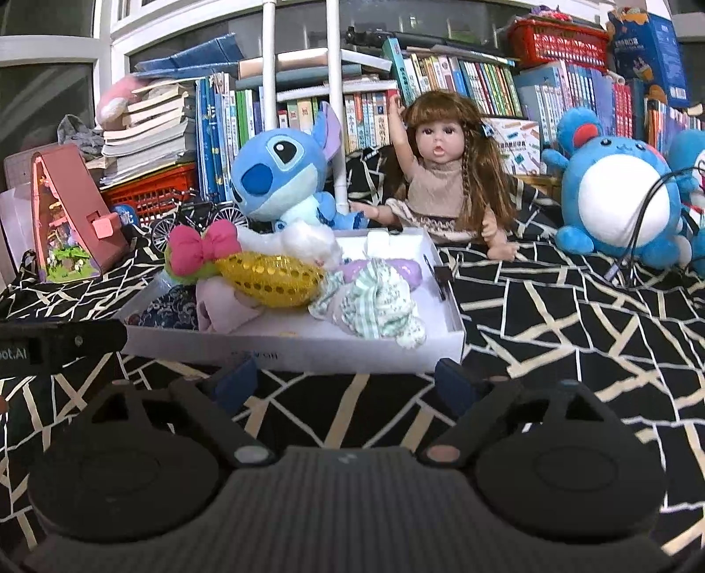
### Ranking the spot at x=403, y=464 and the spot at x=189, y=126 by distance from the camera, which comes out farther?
spot at x=189, y=126

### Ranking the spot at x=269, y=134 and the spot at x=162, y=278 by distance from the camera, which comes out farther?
spot at x=269, y=134

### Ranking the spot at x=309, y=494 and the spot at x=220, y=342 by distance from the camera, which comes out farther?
spot at x=220, y=342

